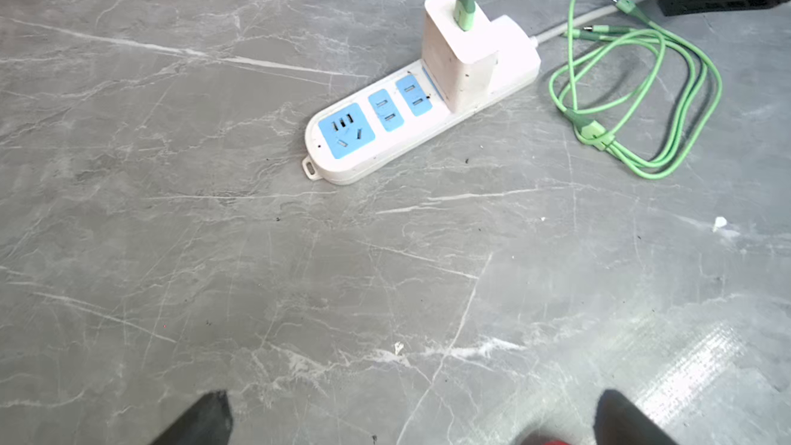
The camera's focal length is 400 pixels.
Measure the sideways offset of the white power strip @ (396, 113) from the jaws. Just about 1.3 centimeters left.
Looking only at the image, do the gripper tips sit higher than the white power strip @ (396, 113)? No.
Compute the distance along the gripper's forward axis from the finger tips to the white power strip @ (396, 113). 22.7 centimeters or so.
